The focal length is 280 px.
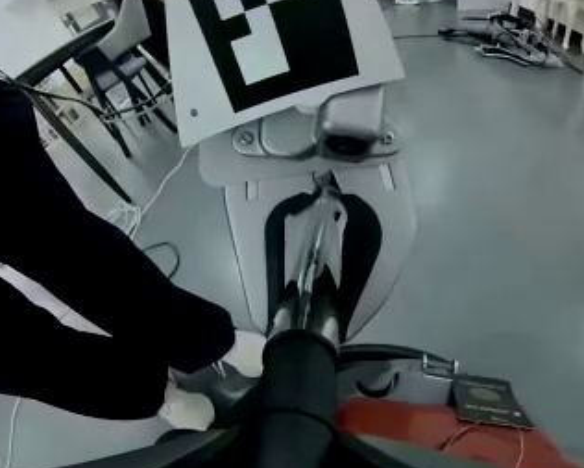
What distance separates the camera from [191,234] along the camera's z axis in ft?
3.242

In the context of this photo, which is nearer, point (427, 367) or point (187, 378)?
point (427, 367)

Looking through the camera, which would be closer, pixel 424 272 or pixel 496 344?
pixel 496 344

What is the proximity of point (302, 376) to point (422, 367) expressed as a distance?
0.187m

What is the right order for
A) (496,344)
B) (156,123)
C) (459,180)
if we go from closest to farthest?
(496,344), (459,180), (156,123)

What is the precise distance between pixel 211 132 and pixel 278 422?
11.3 cm

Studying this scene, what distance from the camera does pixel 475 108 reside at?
1068 millimetres

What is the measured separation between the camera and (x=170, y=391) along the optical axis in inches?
21.77

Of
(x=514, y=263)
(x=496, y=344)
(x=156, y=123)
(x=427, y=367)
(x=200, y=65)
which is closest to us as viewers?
(x=200, y=65)

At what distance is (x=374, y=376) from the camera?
229 mm

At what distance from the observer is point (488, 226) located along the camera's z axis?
2.310ft

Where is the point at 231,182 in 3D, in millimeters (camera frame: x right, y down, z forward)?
(-31, -27, 144)

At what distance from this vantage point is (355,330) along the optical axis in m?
0.160

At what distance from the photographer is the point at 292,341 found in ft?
0.368

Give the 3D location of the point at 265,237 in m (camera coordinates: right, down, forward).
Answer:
(-0.015, 0.002, 0.153)

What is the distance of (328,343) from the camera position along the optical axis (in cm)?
11.5

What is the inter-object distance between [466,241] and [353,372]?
63.0cm

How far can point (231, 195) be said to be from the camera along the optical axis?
14.9cm

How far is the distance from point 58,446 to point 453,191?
153.6cm

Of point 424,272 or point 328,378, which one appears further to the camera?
point 424,272

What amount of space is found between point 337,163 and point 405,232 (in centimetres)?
5.1

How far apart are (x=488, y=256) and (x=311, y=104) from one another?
2.461 feet

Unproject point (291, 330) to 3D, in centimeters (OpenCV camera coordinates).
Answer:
(0.0, 4.2, 11.7)
